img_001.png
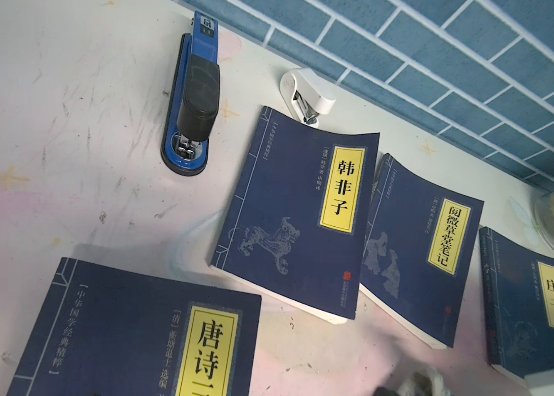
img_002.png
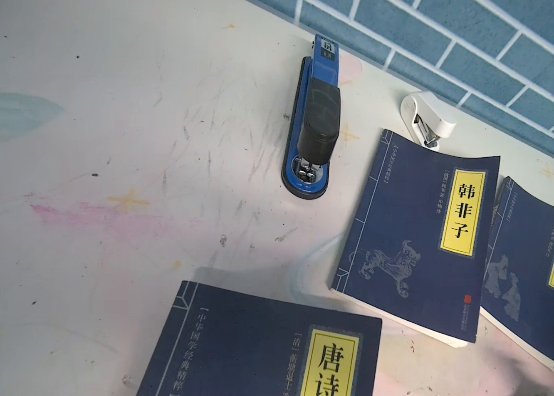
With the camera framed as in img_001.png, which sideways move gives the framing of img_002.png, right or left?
left
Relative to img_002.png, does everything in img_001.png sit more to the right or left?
left
